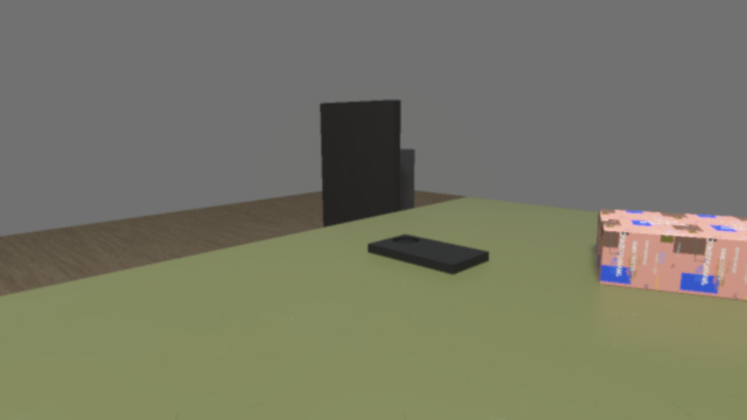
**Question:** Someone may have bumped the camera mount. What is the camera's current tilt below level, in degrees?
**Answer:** 10

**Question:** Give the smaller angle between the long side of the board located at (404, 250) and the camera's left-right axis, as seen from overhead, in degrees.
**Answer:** 45

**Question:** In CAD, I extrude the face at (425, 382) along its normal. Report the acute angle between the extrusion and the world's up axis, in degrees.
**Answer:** 0

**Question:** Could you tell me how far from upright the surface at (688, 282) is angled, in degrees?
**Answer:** 0

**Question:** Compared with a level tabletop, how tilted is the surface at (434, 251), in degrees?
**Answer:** 0

